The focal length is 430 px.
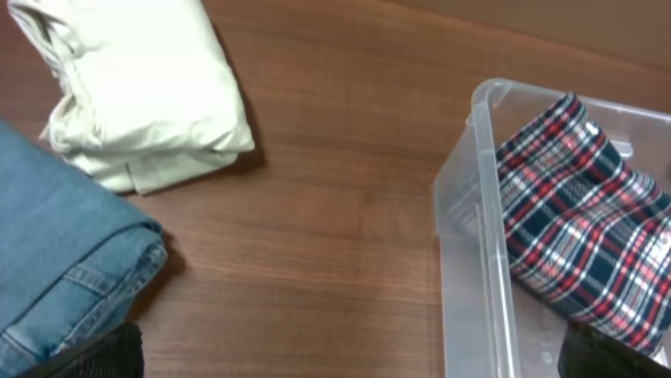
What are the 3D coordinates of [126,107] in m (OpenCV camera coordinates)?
(-0.165, -0.064, 0.348)

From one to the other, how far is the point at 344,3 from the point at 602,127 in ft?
1.100

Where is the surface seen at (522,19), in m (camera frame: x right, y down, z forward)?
(0.249, -0.226, 0.564)

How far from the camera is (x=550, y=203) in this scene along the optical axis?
0.365m

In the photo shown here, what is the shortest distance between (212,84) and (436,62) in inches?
11.12

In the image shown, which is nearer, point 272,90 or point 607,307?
point 607,307

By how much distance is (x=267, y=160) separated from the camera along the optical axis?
42.8cm

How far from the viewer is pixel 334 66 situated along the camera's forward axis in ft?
1.627

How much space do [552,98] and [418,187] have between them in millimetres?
154

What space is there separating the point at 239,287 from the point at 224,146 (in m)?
0.121

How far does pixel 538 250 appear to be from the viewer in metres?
0.365

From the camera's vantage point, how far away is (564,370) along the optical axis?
9.2 centimetres

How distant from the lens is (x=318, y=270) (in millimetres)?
389

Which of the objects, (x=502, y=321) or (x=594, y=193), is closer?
(x=502, y=321)

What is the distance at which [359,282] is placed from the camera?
391 mm

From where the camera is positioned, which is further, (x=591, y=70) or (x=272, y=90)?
(x=591, y=70)

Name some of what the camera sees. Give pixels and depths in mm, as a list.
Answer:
- container [463,215]: 349 mm
- plaid garment [594,227]: 370 mm

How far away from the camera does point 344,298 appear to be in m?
0.383
